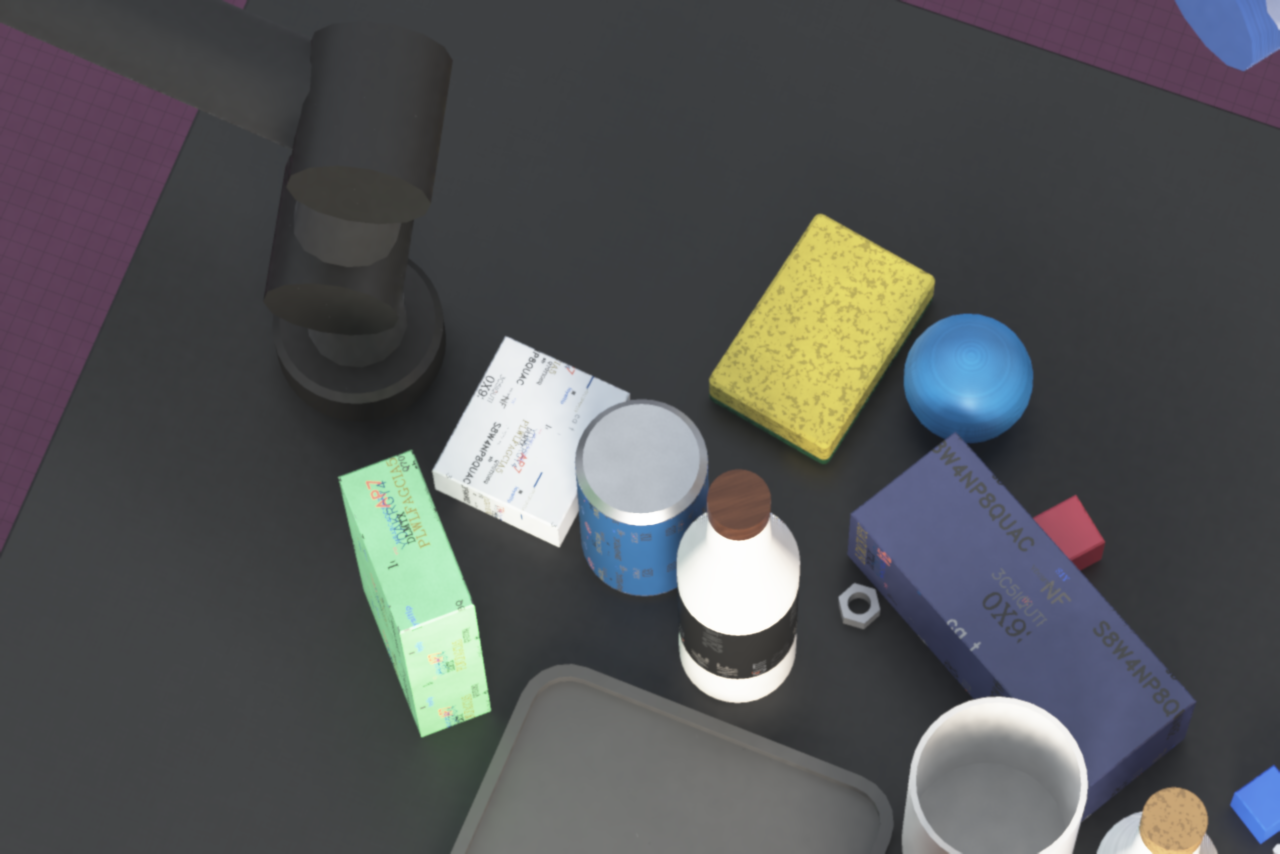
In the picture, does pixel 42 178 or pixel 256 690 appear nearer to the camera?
pixel 256 690

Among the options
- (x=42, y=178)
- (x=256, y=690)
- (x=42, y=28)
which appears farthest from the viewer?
(x=42, y=178)

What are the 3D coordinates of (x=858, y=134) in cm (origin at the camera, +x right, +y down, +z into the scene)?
(11.7, -15.6, 258.8)

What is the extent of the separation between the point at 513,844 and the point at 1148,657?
33.4 centimetres

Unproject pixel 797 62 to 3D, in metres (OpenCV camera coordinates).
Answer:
(0.085, -0.196, 2.603)

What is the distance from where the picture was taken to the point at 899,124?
2590 millimetres

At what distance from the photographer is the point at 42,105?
3477 mm

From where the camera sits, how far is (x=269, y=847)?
8.068 ft

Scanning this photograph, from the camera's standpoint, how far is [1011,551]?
95.91 inches

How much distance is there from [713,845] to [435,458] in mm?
255

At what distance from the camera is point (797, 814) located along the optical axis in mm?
2457

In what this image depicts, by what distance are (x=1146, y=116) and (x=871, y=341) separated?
0.206m

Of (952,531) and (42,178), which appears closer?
(952,531)

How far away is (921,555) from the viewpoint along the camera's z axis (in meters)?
2.436

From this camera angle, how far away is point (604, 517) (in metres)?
2.397

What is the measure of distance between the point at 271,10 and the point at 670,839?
51.2cm

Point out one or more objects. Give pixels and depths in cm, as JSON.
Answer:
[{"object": "box", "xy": [416, 592], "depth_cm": 231.8}, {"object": "sponge", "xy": [821, 338], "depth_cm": 251.9}]

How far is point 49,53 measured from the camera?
349.1 centimetres
